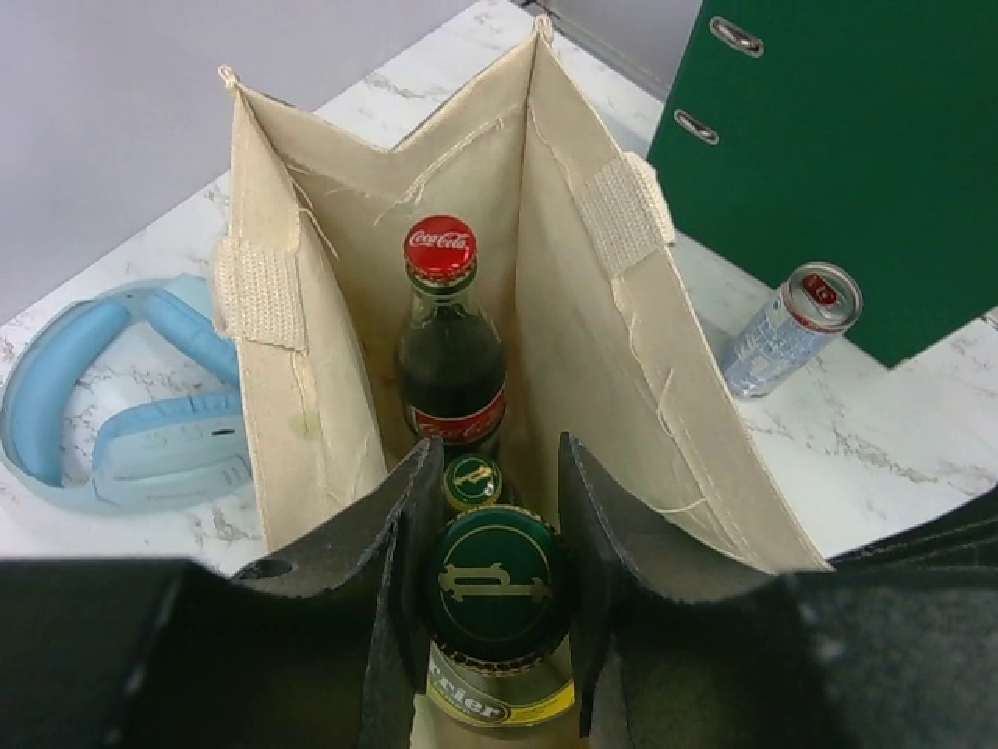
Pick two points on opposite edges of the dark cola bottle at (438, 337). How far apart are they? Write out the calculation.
True span ≈ 4.9 cm
Edge pixels: (399, 337), (498, 337)
Apparent span = 498 - 399 = 99 px
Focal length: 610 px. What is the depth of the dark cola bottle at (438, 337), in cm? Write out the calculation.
Depth = focal length · true span / apparent span = 610 · 4.9 / 99 = 30.2 cm
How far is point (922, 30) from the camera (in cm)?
33.6
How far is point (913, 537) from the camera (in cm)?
17.7
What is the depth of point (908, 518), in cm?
48.8
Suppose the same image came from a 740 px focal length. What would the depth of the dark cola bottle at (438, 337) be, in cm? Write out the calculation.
Depth = focal length · true span / apparent span = 740 · 4.9 / 99 = 36.6 cm
